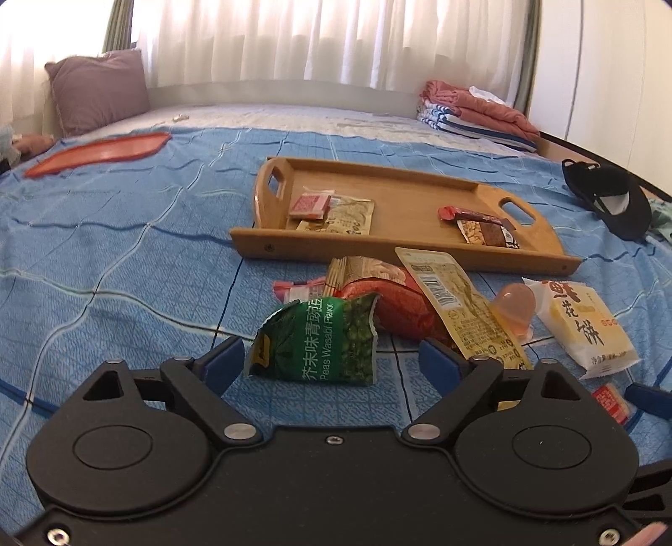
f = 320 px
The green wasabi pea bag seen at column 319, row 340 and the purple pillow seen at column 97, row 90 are 147.4 cm apart.
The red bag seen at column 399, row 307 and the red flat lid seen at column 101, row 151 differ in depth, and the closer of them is the red bag.
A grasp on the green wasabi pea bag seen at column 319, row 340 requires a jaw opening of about 5.8 cm.
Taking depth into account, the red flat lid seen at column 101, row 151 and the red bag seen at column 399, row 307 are 74.3 cm apart.
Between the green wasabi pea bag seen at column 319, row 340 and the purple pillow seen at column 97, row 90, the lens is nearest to the green wasabi pea bag.
